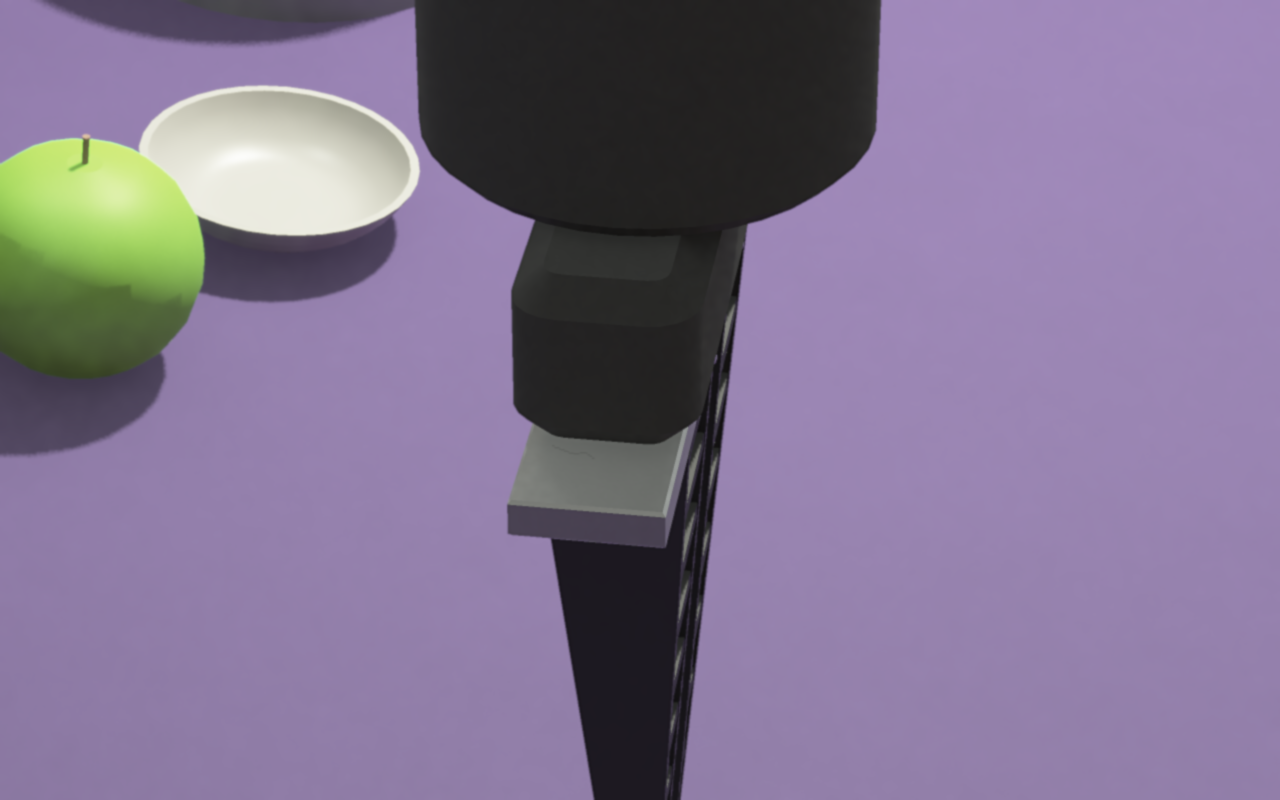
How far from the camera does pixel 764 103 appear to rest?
524 mm

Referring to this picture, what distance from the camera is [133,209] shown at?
1.229 meters

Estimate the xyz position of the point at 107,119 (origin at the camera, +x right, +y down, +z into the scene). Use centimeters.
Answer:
(-19.8, -10.4, 140.5)

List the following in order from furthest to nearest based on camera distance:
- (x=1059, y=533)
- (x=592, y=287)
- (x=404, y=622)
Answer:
(x=1059, y=533) > (x=404, y=622) > (x=592, y=287)

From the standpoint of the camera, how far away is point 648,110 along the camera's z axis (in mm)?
520

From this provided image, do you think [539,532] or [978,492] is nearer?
[539,532]

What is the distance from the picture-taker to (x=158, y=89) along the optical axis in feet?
4.680

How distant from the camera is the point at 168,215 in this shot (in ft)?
4.064

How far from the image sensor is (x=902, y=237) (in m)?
1.407

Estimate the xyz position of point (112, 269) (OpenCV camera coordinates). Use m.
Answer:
(-0.171, -0.042, 1.222)

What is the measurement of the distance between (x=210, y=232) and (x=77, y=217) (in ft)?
0.354

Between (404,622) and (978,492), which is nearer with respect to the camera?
(404,622)

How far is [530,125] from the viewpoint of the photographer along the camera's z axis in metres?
0.526

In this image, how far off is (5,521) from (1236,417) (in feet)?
1.432

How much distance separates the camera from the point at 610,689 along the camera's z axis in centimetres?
58.4

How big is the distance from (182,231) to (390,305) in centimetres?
10.8

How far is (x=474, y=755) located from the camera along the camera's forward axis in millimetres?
1136

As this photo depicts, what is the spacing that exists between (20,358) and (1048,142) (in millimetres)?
442

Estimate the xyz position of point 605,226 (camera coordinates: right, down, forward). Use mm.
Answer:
(-5, -24, 530)

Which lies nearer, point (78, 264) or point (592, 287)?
point (592, 287)

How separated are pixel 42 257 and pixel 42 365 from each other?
42 mm

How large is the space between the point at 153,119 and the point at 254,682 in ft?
1.073

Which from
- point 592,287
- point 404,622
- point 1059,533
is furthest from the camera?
point 1059,533
